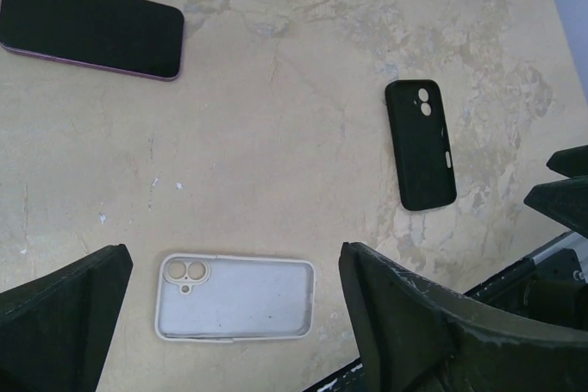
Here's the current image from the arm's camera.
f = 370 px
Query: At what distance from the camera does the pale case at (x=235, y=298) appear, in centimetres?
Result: 34.6 centimetres from the camera.
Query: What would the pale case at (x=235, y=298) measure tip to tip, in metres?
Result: Somewhere around 0.153 metres.
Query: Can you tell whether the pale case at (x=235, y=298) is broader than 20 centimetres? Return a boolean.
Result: False
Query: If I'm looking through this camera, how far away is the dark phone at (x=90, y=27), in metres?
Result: The dark phone at (x=90, y=27) sits about 0.318 metres away.
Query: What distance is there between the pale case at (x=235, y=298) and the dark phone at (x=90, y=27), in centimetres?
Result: roughly 27.4 centimetres
